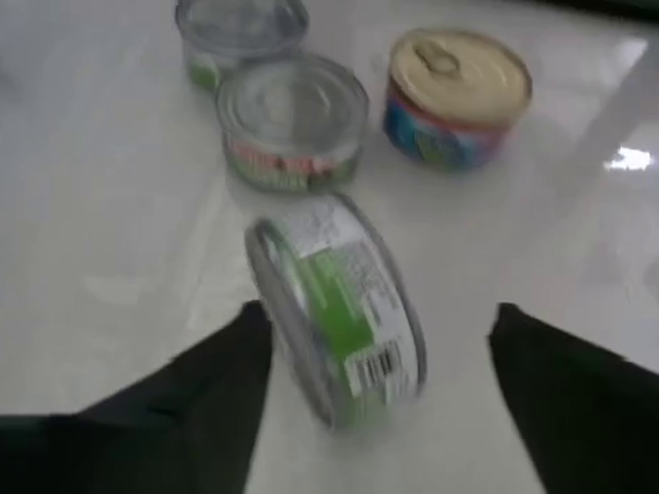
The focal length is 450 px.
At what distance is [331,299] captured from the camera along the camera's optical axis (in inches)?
5.05

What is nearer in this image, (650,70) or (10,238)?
(10,238)

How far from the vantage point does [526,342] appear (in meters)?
0.086

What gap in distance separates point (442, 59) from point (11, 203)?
25.4 centimetres

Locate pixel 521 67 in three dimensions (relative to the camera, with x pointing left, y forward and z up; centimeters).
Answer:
(-11.4, 26.3, 10.7)

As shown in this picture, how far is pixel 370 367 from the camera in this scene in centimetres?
13.1

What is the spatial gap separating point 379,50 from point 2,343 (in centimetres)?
29.9

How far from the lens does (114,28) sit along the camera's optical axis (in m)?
0.322

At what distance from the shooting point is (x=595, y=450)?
0.067 m

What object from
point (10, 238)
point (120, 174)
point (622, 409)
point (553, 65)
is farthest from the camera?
point (553, 65)

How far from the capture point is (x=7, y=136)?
0.260 m

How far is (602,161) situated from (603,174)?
13mm

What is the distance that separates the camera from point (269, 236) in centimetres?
14.0

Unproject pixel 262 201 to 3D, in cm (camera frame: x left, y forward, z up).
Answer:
(3.7, 25.0, 2.6)

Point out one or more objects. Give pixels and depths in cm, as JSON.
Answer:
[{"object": "silver-topped tin", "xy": [294, 122], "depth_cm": 23.9}, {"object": "green-labelled tin", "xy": [338, 327], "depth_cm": 12.7}, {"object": "gold-topped tin", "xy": [459, 95], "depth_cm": 25.0}]

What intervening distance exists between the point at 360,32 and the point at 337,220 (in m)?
0.261

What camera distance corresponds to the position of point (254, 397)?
8.9 centimetres

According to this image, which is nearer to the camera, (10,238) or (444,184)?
(10,238)
